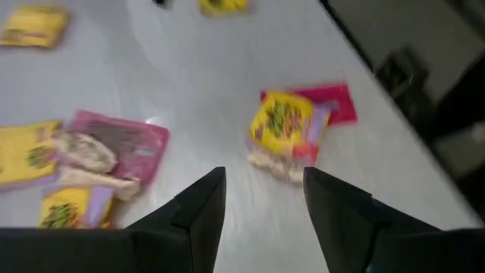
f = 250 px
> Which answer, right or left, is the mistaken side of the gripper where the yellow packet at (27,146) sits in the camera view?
right
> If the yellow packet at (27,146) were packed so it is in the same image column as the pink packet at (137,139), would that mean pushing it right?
yes
